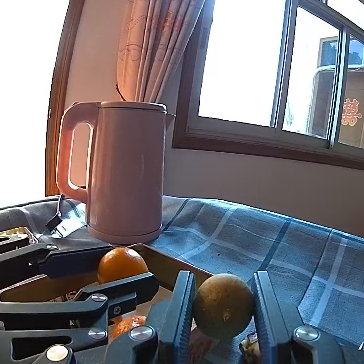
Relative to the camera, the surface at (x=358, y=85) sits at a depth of 1781 millimeters.
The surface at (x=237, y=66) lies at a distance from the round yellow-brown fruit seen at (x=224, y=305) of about 1451 millimeters.
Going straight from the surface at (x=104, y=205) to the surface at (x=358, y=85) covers 2145 millimeters.
